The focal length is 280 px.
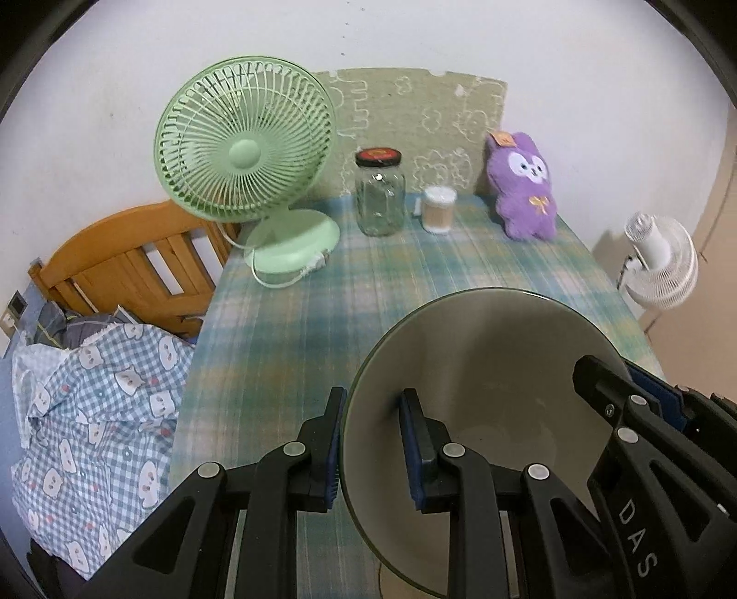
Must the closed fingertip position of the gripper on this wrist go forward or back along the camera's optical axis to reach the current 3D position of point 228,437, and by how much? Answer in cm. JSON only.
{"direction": "forward", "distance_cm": 13.3}

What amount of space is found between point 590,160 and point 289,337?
76.7cm

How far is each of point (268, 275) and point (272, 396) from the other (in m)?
0.206

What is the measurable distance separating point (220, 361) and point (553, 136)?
0.751m

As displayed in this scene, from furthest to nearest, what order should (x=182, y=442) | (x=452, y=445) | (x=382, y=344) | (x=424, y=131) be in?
(x=424, y=131)
(x=182, y=442)
(x=382, y=344)
(x=452, y=445)

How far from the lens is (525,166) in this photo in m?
0.406

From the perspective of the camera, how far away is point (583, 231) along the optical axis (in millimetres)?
624

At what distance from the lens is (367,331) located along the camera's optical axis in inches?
13.69

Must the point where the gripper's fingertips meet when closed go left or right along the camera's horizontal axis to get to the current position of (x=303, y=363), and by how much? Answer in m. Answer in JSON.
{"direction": "left", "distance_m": 0.079}

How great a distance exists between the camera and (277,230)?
1.444ft

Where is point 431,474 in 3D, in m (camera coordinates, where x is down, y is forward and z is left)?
(0.044, 0.071, -0.017)

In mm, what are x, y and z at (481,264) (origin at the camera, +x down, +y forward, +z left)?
(-89, 420, -175)

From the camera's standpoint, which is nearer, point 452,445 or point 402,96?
point 452,445

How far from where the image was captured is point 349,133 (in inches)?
17.30

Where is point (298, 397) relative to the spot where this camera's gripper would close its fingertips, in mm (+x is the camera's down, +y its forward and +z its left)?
(49, 165, 79)

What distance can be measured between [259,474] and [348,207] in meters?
0.543

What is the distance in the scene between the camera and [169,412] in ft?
1.624

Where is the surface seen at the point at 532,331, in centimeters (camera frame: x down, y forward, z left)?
(0.5, 11.8, -7.6)

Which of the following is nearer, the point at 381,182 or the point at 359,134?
the point at 381,182

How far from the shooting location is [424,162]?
0.495 metres

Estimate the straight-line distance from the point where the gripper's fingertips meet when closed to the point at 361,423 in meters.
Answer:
0.035

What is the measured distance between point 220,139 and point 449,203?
35.4 centimetres

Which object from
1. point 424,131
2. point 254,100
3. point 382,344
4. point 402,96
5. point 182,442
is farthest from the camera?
point 424,131

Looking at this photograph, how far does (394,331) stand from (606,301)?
1.544ft

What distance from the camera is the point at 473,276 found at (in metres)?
0.403

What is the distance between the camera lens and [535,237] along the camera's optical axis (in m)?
0.469

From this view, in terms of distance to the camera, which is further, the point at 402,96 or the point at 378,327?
the point at 402,96
